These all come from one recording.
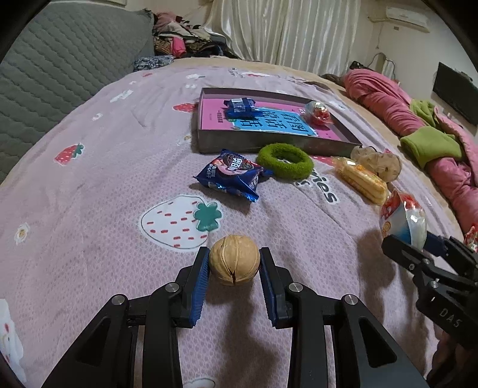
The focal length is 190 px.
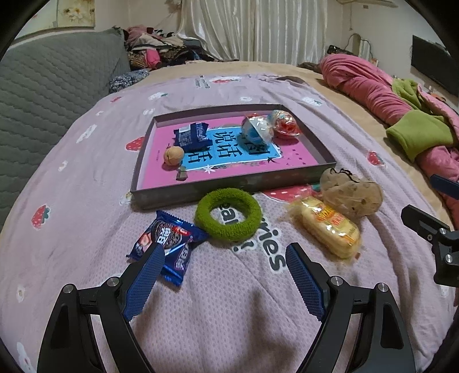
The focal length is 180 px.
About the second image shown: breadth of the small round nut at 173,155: 3 centimeters.
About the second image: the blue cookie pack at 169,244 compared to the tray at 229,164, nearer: The blue cookie pack.
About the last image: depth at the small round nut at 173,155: 26 centimeters.
